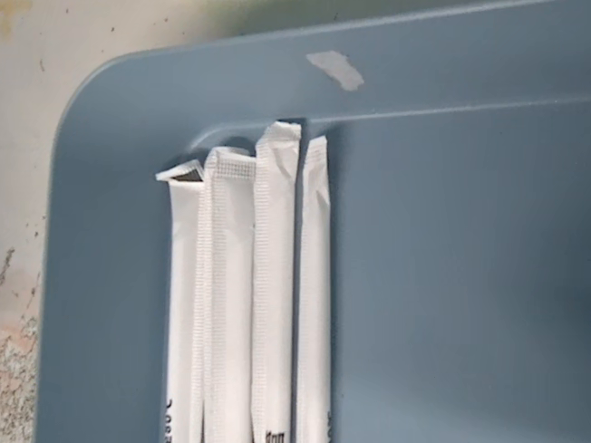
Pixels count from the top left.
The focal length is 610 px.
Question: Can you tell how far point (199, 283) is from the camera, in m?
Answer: 0.203m

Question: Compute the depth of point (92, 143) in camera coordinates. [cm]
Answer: 18.5cm

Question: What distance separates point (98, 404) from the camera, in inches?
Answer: 7.4in

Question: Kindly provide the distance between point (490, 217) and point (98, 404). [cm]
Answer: 12.3cm

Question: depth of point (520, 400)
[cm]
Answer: 15.2cm

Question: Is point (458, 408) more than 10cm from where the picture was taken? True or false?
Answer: True

